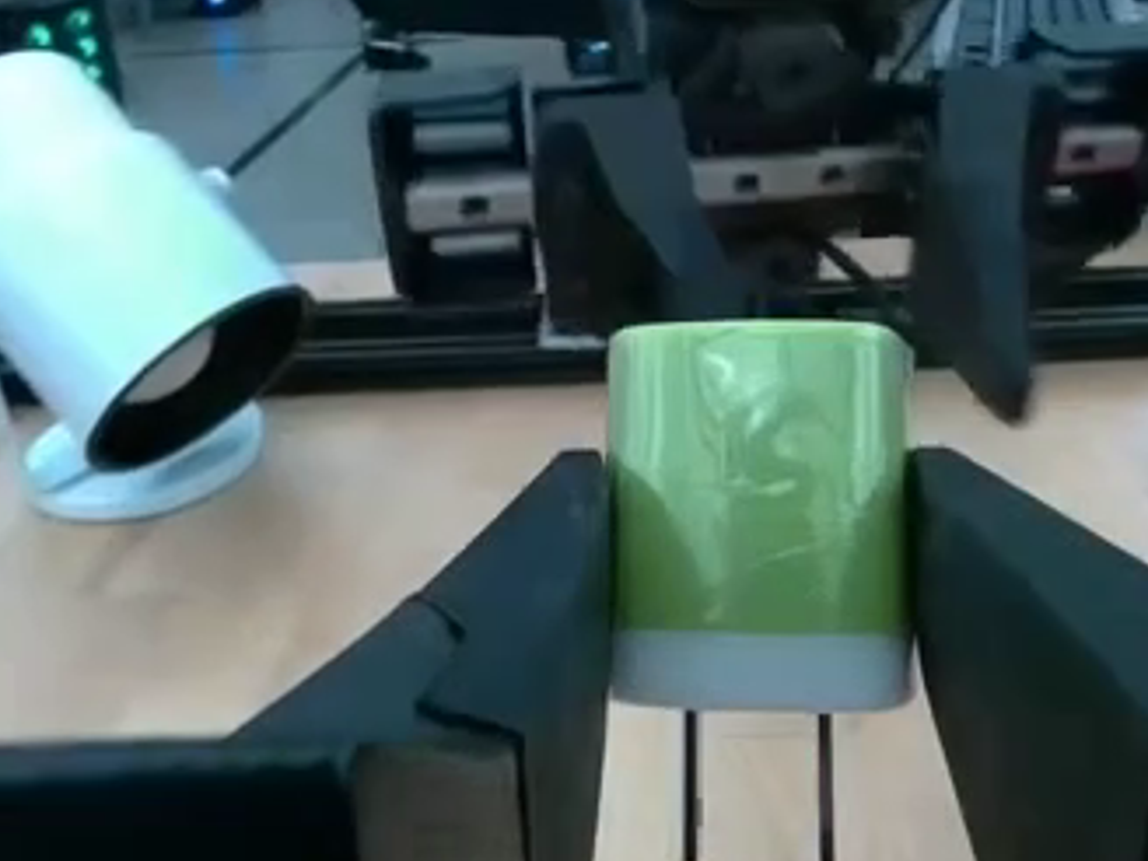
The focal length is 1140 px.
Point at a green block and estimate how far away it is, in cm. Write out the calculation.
Pixel: (761, 502)
Opposite edges: (759, 320), (759, 708)
Size in pixels = 708 - 320 = 388 px
True size: about 3.4 cm
Distance from the camera = focal length * true size / size in pixels = 1140 * 3.4 / 388 = 10.0 cm
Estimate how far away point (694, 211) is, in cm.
21.5
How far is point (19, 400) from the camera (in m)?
0.53
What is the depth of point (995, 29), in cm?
81.1
